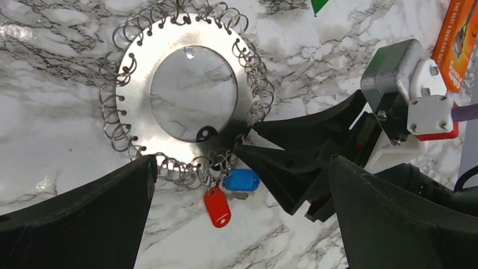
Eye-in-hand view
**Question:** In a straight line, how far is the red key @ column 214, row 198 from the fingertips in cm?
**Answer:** 17.0

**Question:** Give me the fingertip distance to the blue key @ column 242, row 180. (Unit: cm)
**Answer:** 17.5

